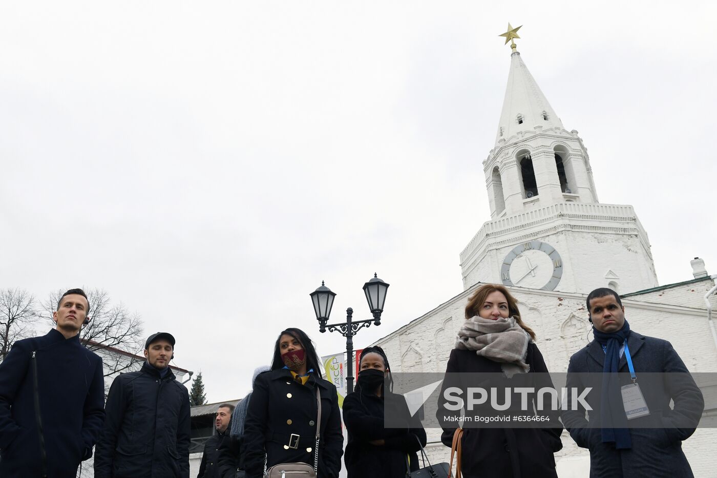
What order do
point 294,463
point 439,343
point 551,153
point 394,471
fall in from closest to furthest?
point 294,463, point 394,471, point 439,343, point 551,153

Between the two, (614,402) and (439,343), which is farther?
(439,343)

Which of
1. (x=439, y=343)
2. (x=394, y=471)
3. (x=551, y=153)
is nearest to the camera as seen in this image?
(x=394, y=471)

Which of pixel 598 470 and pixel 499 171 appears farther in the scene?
pixel 499 171

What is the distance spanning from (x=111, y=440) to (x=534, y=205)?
1039 inches

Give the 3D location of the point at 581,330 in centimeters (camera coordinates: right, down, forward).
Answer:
(858, 352, 2091)

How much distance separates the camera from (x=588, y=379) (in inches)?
179

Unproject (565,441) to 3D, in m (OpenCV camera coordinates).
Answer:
(7.23, 7.08, 18.92)

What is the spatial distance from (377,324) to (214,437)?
15.0ft

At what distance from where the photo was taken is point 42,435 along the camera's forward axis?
414 centimetres

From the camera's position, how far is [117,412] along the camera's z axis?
16.8 ft

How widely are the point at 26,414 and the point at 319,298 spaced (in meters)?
7.48

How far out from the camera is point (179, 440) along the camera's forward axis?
5449mm

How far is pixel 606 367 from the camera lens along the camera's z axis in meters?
4.41

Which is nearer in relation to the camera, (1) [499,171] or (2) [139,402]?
(2) [139,402]

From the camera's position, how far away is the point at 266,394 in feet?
15.0

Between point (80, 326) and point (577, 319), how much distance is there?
1982 centimetres

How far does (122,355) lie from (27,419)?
97.4 ft

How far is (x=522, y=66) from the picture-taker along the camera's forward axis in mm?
36812

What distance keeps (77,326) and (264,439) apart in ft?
6.23

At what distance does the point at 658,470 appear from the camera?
152 inches

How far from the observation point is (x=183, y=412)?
5574 millimetres

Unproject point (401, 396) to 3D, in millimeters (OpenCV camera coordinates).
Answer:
(430, 1566, 5383)
